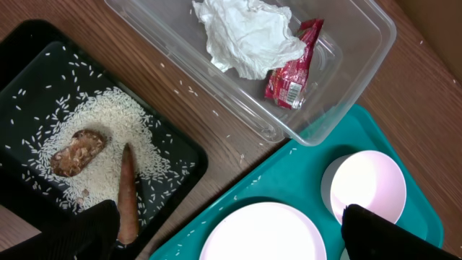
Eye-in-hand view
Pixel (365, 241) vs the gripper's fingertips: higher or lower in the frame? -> Pixel (365, 241) is lower in the frame.
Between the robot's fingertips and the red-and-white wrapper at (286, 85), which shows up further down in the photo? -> The robot's fingertips are further down in the photo.
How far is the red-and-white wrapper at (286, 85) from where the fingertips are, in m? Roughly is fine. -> My estimate: 0.27 metres.
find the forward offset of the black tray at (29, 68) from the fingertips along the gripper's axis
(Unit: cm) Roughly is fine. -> 22 centimetres forward.
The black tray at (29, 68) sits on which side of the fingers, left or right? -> Left for the black tray at (29, 68).
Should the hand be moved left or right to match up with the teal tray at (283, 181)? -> Right, as far as I can tell.
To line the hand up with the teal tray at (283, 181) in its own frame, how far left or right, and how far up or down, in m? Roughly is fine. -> It's 0.08 metres right and 0.15 metres down in the gripper's frame.
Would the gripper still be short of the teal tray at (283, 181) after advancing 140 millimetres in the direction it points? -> Yes
